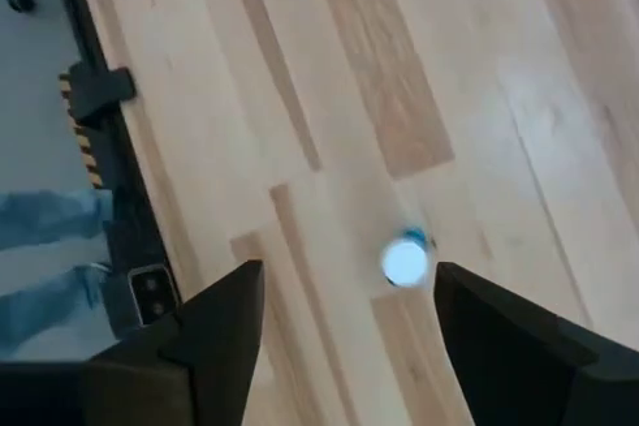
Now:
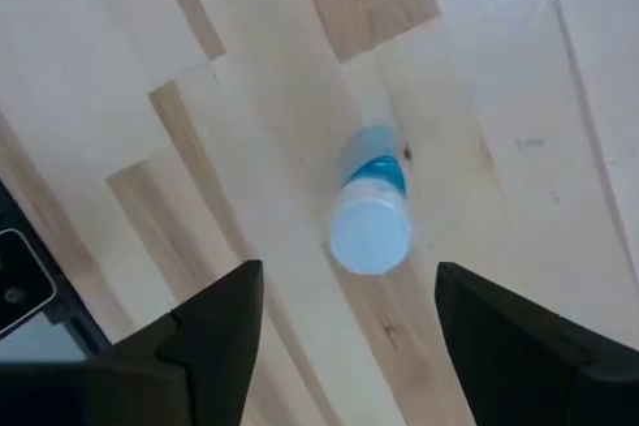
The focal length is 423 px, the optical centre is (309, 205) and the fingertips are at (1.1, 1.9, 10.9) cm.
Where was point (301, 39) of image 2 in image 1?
[370, 165]
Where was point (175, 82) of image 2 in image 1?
[287, 185]
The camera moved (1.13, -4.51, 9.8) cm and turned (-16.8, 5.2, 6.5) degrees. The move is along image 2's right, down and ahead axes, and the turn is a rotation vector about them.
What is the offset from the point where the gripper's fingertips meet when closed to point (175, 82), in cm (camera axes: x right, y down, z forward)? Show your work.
Match in image 1: (287, 185)
Lens distortion: small
Corrected for the turn = (287, 185) rotated by (16.8, -5.2, -6.5) degrees = (236, 60)
Parallax in x = 236 - 175 = 61 px
Pixels from centre = 236 - 309 = -73 px
Depth = (focal length · move right - pixels from centre · move ahead) / parallax = (423 · 1.13 - (-73) · 9.8) / 61 = (477.99 - (-715.4)) / 61 = 1193.39 / 61 = 19.6 cm
Right of the camera = (x - centre x) · depth / focal length = (175 - 309) · 19.6 / 423 = -6.2 cm
Down from the camera = (y - centre y) · depth / focal length = (82 - 205) · 19.6 / 423 = -5.7 cm
Offset = (right, down, depth) - fingertips = (-6.2, -5.7, 19.6) - (1.1, 1.9, 10.9) = (-7.3, -7.6, 8.7) cm
Between the fingers? no
